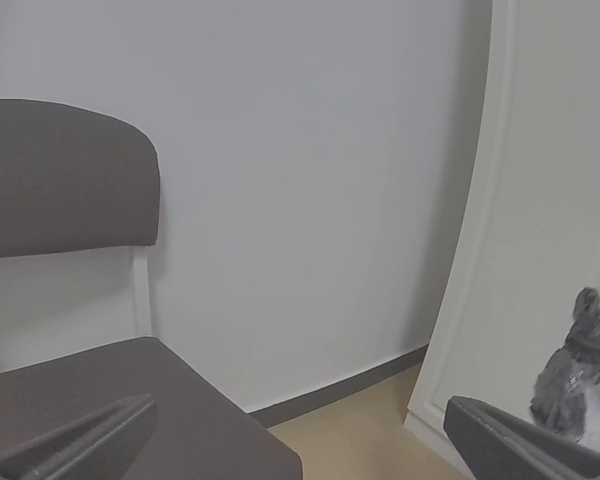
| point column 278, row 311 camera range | 76.9 cm |
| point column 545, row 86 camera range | 54.8 cm |
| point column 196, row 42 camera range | 49.4 cm |
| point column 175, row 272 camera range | 59.7 cm |
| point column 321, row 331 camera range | 87.5 cm |
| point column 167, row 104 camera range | 50.2 cm |
